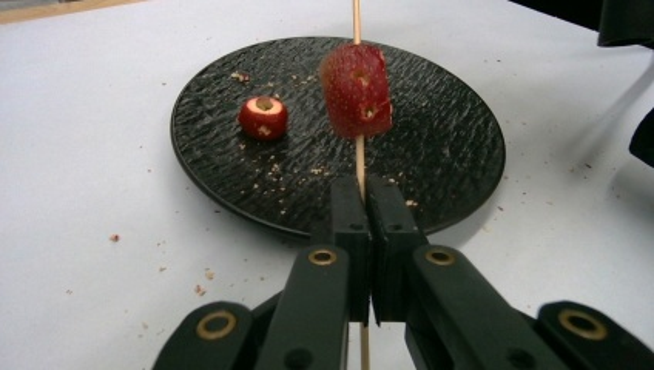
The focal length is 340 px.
Let me know the depth of the spot at x=523, y=124.
Answer:
264 mm or so.
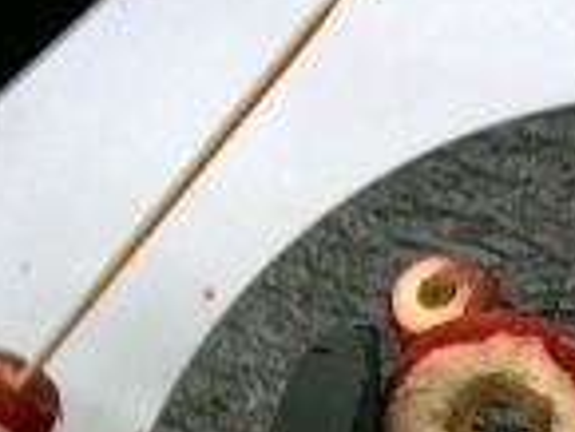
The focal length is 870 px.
Let me know the depth of the spot at x=239, y=326.
Answer:
242 mm or so.
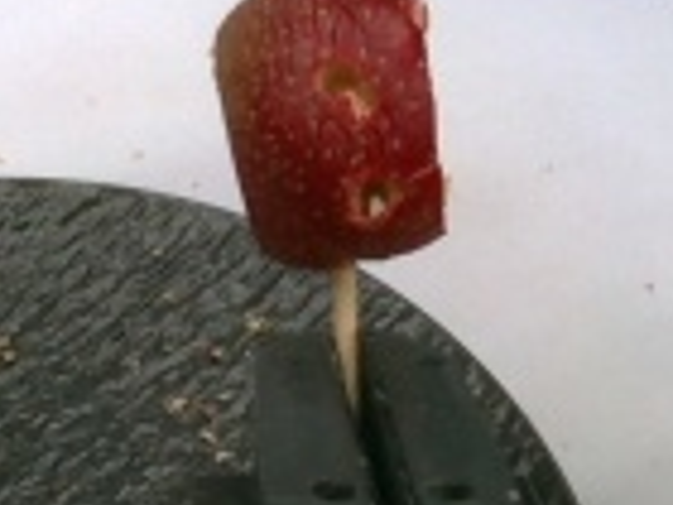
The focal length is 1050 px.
Let me know the depth of the spot at x=60, y=502.
Answer:
198 mm or so.
